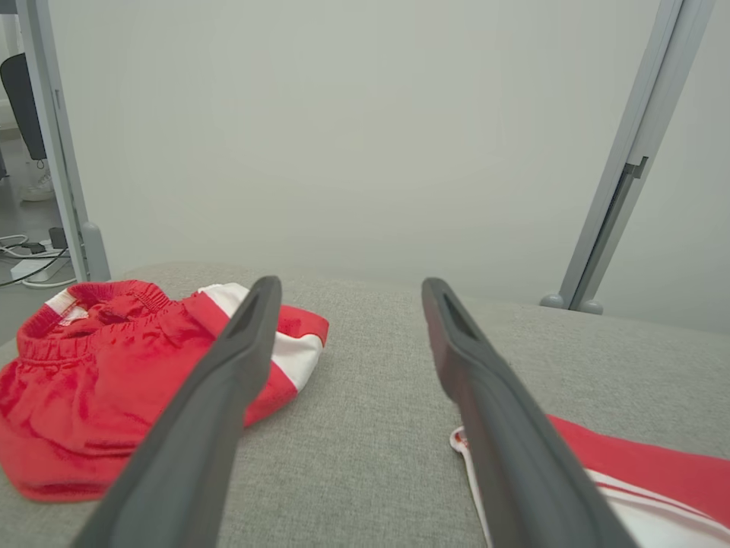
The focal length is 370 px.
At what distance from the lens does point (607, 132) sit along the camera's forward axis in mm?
564

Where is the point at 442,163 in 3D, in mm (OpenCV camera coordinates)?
(134, -188, 626)

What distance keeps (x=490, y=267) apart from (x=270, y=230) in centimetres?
43.1

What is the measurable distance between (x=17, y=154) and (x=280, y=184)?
2.409 m

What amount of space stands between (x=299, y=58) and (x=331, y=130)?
0.395 feet

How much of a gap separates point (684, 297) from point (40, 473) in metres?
0.886

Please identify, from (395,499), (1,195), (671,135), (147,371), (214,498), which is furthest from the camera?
(1,195)

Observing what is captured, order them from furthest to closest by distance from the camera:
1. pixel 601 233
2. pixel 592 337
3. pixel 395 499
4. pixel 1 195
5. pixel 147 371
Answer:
pixel 1 195
pixel 601 233
pixel 592 337
pixel 147 371
pixel 395 499

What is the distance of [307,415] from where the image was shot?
0.793ft

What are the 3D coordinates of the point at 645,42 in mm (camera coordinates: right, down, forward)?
(400, -331, 505)

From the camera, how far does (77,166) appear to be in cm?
75.1

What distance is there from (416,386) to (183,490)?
0.232 meters

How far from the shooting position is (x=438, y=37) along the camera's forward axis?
54.5 cm

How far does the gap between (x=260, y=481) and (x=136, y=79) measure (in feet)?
2.401

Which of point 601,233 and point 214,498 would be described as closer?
point 214,498

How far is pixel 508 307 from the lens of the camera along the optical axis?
0.398 metres

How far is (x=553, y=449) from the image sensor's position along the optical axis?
62 mm

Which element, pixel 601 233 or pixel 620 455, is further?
pixel 601 233

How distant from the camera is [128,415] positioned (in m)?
0.199

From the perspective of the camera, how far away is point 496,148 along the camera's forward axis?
1.973 ft

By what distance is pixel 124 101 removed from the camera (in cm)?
67.0

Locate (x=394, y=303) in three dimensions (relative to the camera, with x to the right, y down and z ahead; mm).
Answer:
(31, 30, 386)

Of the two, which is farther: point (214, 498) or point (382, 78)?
point (382, 78)
